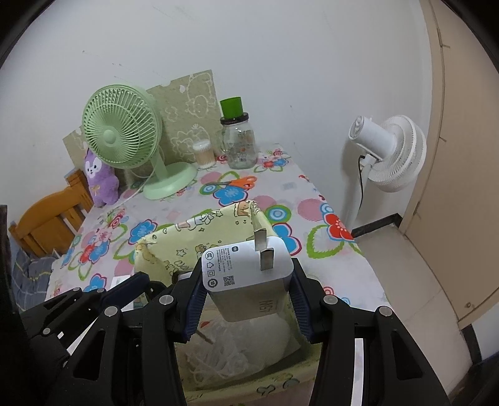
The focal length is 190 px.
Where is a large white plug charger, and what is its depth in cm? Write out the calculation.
Location: (246, 275)
Edge pixels: (209, 293), (292, 261)
Size in the image = sqrt((292 - 209)**2 + (293 - 261)**2) = 89 px
Physical size ~ 4.4 cm
Distance from the camera = focal length * physical size / size in the image = 190 * 4.4 / 89 = 9.4 cm
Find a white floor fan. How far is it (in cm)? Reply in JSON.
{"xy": [393, 153], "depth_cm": 46.2}
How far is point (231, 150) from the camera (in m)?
0.461
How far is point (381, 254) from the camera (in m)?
0.978
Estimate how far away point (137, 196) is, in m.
0.504
